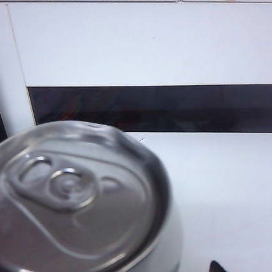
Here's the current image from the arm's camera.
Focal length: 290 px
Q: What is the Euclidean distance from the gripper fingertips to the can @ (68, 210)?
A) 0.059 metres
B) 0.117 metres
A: B
